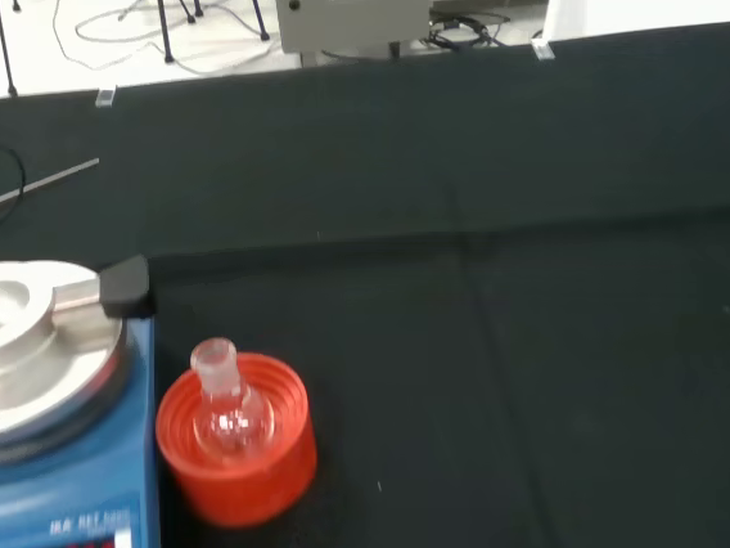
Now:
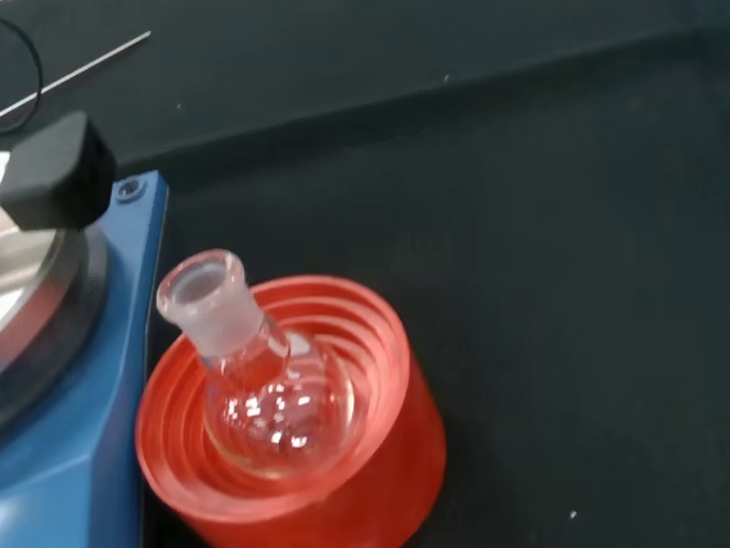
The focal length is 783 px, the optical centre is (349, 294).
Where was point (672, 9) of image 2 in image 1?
[451, 217]
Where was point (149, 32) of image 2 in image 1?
[98, 159]
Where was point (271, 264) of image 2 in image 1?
hidden
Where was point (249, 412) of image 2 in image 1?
[221, 424]
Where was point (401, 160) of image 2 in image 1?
[291, 286]
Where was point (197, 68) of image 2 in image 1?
[142, 197]
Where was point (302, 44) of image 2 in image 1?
[221, 193]
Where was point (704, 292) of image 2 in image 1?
[450, 382]
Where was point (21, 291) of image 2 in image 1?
[104, 351]
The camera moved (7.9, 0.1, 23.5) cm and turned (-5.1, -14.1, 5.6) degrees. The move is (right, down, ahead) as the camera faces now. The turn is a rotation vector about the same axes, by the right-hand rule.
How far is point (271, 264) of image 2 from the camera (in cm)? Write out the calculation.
In image 1: hidden, so can't triangulate
Depth by eye ~ 36.4 cm
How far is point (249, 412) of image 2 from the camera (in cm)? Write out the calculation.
In image 1: (221, 424)
Lens distortion: small
Without the rotation = (221, 424) rotated by (5.1, 14.1, -5.6) degrees = (425, 355)
Disparity in x = 425 - 249 = 176 px
Pixels from centre = 425 - 349 = 76 px
Depth = (focal length * move right - pixels from centre * move ahead) / disparity = (783 * 7.9 - 76 * 23.5) / 176 = (6185.7 - 1786) / 176 = 4399.7 / 176 = 25.0 cm
